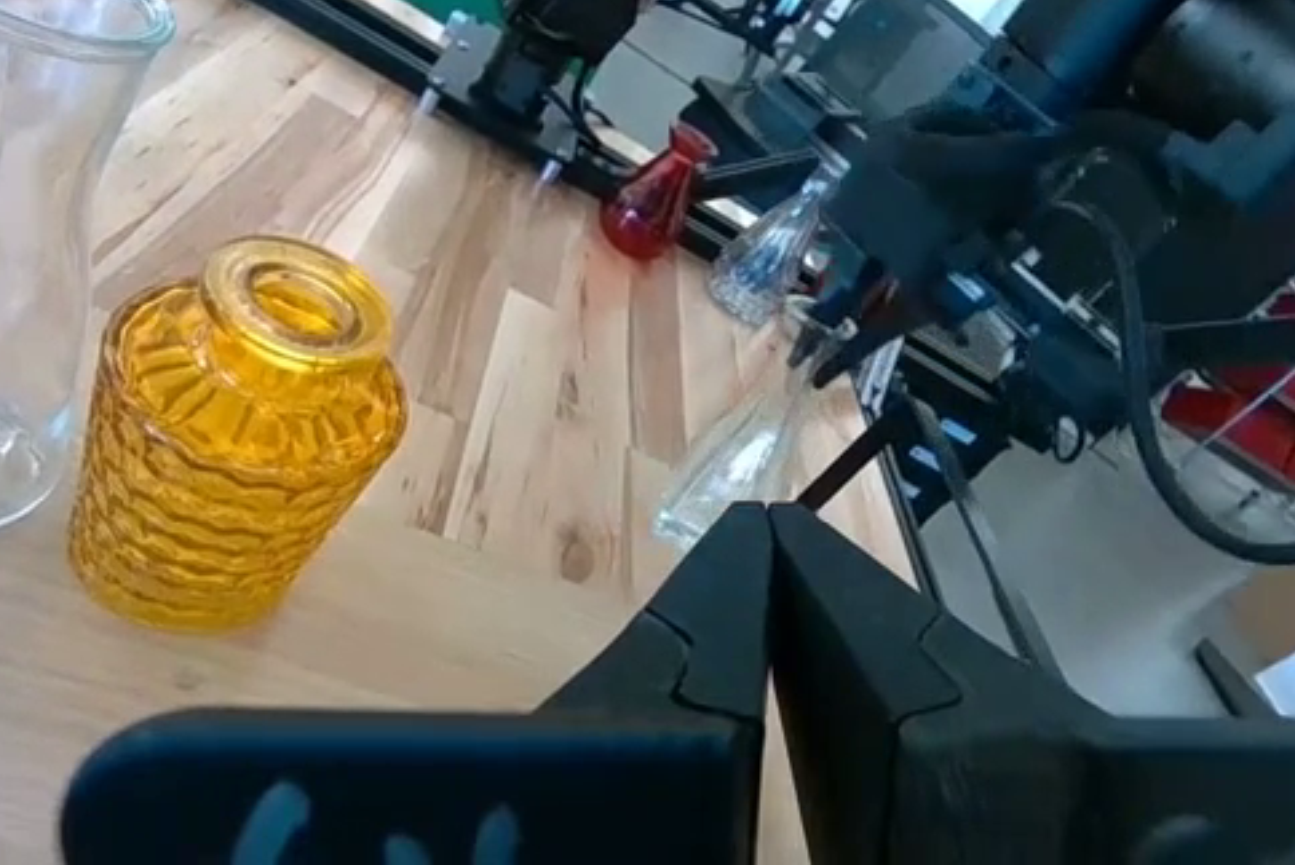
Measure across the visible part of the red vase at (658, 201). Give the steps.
True size: about 10.9 cm
Endpoints: (618, 249), (711, 142)
Size in pixels = sqrt((711 - 618)^2 + (249 - 142)^2) = 142 px
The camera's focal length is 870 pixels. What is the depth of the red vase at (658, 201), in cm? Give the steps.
Distance from the camera = focal length * true size / size in pixels = 870 * 10.9 / 142 = 66.8 cm
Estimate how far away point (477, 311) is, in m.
0.514
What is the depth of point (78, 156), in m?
0.188
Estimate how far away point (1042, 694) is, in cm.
6.1
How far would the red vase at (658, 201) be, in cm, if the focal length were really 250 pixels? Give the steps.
Distance from the camera = focal length * true size / size in pixels = 250 * 10.9 / 142 = 19.2 cm
